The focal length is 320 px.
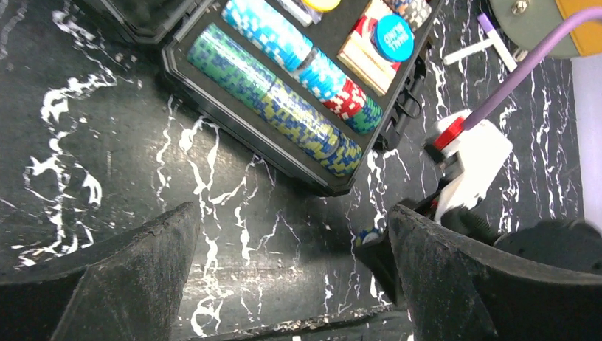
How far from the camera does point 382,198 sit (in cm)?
40.2

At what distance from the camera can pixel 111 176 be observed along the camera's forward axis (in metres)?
0.271

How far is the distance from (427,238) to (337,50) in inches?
10.34

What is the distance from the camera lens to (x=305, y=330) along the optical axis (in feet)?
1.122

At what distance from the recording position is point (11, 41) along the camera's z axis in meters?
0.247

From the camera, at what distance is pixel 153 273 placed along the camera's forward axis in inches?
4.01

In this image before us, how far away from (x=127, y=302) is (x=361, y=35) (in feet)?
1.051

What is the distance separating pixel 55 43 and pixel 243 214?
8.54 inches

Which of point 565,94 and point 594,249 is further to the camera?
point 565,94

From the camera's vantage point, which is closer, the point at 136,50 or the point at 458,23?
the point at 136,50

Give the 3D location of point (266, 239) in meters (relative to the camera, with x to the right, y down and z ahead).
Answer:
(-0.035, 0.071, 0.329)

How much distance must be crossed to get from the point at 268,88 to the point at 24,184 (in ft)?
0.676

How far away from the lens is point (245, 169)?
1.066 feet

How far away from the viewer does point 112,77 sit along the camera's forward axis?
277mm

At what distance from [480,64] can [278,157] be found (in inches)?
16.32

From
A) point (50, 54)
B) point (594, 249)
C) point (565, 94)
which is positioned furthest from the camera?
point (565, 94)

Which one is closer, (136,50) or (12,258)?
(12,258)

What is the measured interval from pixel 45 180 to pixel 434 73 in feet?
1.567

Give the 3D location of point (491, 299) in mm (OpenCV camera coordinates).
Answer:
(43, 29, 71)

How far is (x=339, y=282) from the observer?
14.31 inches

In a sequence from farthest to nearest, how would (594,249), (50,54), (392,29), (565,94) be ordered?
(565,94)
(392,29)
(50,54)
(594,249)

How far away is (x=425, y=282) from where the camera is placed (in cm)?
10.8

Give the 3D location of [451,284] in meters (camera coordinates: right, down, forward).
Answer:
(0.042, 0.032, 0.089)
